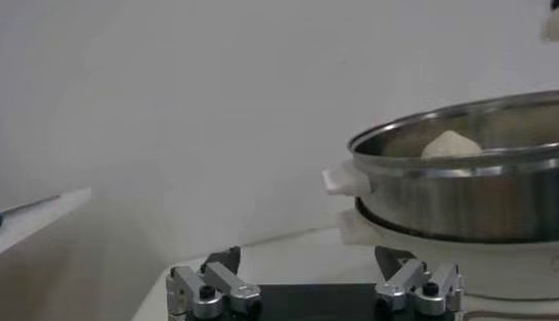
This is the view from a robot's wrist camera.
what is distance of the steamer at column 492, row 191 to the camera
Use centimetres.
I'd estimate 25.1 centimetres.
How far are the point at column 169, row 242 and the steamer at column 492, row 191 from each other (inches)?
Just about 25.5 inches.
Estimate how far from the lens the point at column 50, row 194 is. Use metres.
The camera is 0.709 metres from the point at column 50, row 194.
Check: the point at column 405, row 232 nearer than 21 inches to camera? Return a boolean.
true
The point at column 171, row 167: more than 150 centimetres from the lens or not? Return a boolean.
false
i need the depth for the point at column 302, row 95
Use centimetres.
Looks like 67.2 centimetres.
